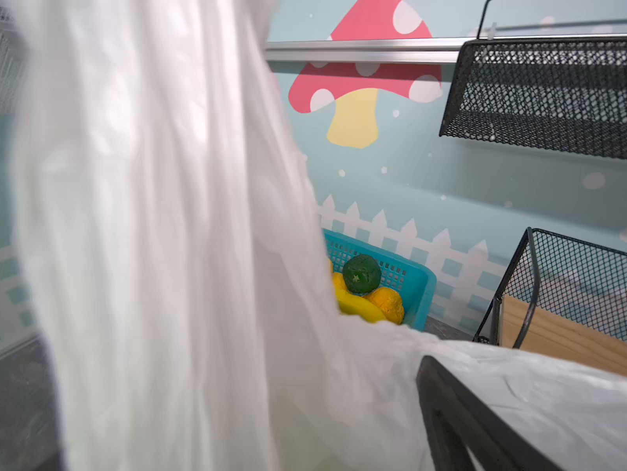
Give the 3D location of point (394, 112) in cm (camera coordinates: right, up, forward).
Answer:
(14.3, 20.6, 47.2)

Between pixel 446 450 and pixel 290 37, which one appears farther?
pixel 290 37

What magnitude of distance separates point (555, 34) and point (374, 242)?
39.1 cm

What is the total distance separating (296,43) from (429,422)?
55.6 centimetres

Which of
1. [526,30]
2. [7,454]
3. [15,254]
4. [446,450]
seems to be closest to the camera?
[446,450]

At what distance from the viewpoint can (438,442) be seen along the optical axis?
7.4cm

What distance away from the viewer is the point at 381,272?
492mm

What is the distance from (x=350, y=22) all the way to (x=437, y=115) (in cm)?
21.5

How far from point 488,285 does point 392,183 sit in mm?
243

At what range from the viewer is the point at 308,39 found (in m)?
0.498

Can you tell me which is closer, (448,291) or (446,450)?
(446,450)

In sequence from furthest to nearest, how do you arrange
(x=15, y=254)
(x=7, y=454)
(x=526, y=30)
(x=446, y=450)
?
(x=15, y=254) > (x=526, y=30) > (x=7, y=454) > (x=446, y=450)

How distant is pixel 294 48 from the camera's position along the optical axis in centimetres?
48.1

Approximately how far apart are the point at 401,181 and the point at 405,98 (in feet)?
0.443

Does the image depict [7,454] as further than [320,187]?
No

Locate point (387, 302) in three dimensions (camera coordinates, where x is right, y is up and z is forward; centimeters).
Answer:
(12.3, -10.4, 45.6)

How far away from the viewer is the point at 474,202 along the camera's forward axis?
46.2 centimetres

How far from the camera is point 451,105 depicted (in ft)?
0.922

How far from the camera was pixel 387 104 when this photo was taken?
0.474m

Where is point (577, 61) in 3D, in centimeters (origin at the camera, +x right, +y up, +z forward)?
(24.1, 14.9, 24.9)

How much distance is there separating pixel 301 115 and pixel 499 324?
0.481 meters

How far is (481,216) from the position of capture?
465 mm

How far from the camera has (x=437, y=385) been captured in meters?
0.076
